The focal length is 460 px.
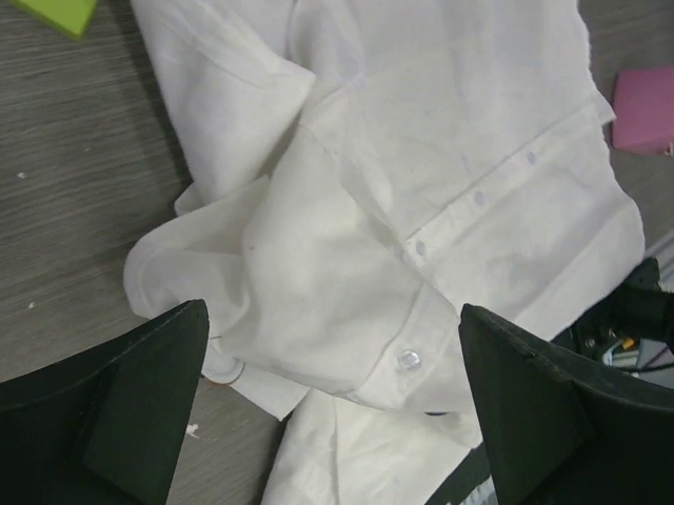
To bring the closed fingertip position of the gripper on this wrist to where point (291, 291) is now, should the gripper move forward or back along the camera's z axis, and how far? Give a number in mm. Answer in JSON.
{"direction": "forward", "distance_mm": 85}

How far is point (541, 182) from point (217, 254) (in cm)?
37.4

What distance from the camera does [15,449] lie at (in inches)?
2.40

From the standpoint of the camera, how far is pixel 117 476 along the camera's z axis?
8.9 cm

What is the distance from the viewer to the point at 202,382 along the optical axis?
312 millimetres

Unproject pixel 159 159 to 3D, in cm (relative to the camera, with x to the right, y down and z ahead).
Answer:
(-11.2, -5.9, 28.7)

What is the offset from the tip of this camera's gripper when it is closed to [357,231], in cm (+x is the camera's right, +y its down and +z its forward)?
(1.4, -3.1, 11.8)

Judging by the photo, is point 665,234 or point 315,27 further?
point 665,234

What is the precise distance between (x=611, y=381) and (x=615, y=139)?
1.899ft

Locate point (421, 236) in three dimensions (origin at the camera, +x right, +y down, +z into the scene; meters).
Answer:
(0.074, -0.014, 0.397)

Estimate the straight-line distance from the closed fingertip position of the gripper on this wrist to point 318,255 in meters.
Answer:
0.102

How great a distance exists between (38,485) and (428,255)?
0.359m

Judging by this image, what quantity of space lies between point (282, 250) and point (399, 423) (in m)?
0.226

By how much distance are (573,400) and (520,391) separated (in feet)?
0.074

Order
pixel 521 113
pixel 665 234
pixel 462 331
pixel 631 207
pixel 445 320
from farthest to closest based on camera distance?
1. pixel 665 234
2. pixel 631 207
3. pixel 521 113
4. pixel 445 320
5. pixel 462 331

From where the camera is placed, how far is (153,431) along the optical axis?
10.6 cm

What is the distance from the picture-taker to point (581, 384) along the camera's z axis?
0.259 feet

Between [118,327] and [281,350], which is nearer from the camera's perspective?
[281,350]

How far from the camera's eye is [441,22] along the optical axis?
392mm

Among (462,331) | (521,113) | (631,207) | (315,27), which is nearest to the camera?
(462,331)

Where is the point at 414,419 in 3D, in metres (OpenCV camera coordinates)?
(0.069, 0.148, 0.401)

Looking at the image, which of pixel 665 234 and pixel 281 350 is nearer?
pixel 281 350

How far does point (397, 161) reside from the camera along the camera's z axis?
38.1 centimetres

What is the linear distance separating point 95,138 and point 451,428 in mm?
372

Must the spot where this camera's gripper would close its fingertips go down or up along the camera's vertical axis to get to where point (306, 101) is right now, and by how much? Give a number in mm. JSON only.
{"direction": "up", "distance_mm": 109}

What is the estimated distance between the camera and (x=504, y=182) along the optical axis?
0.450 meters

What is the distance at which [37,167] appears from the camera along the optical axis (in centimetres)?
25.4
